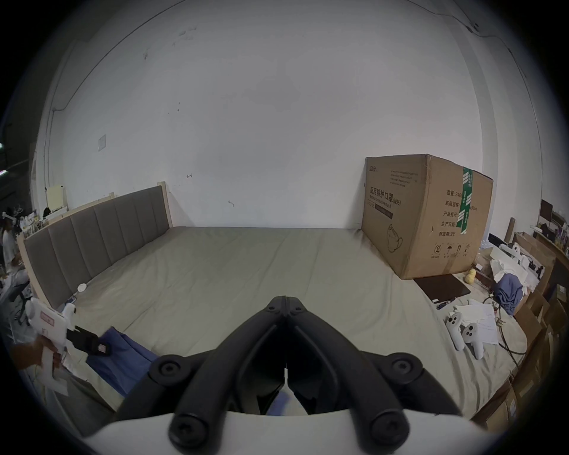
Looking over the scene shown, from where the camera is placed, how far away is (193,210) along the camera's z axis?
119.4 cm

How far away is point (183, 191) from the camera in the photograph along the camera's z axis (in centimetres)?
114.6

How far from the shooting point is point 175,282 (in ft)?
1.851

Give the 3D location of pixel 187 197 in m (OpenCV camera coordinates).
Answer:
(-0.754, -0.239, 1.160)

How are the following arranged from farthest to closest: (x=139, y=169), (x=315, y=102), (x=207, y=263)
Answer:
(x=139, y=169), (x=315, y=102), (x=207, y=263)

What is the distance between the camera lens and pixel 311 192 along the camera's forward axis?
1082 millimetres

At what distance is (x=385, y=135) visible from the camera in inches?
34.99

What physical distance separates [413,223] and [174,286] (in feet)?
3.111

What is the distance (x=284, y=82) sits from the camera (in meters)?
0.830

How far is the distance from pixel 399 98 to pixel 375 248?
106.3 cm

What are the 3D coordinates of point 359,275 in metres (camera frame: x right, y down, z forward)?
(0.301, 0.191, 0.618)

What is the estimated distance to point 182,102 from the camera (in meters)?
0.895

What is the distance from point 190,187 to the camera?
1.131 meters

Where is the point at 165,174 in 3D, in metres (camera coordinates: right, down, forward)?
(-0.965, -0.435, 1.106)

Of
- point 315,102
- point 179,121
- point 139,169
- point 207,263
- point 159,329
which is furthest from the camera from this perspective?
point 139,169

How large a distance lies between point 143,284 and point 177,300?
0.743 feet

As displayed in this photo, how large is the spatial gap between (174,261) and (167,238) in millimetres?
413

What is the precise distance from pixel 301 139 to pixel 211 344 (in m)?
1.103

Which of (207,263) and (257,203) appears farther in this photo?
(257,203)

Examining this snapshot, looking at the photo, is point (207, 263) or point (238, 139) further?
point (238, 139)

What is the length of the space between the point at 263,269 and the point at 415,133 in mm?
1326

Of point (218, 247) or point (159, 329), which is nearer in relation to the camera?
point (159, 329)

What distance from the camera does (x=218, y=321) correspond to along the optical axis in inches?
16.25
